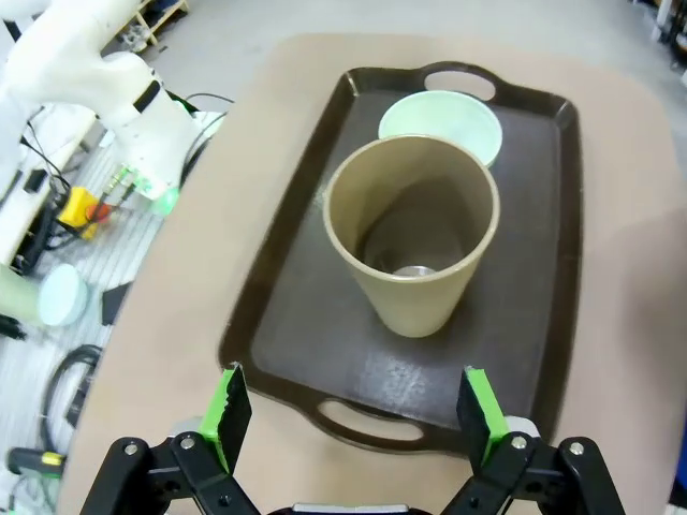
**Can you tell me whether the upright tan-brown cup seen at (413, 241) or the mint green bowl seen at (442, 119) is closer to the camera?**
the upright tan-brown cup

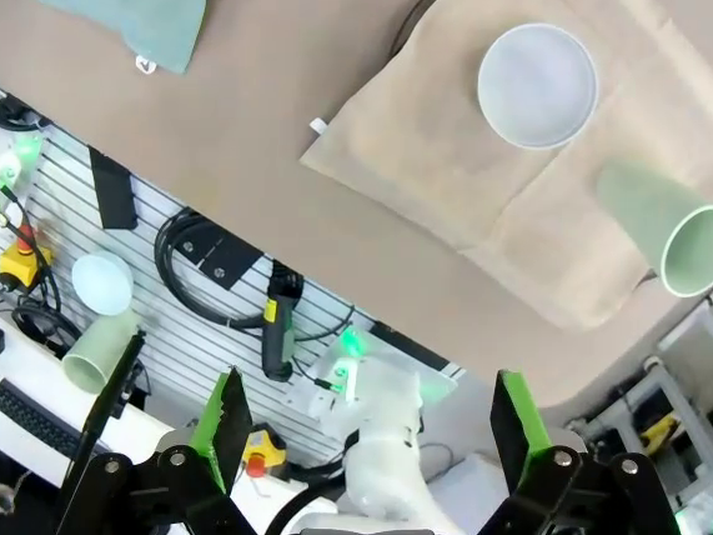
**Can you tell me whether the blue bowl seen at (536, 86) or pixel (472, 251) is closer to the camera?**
the blue bowl seen at (536, 86)

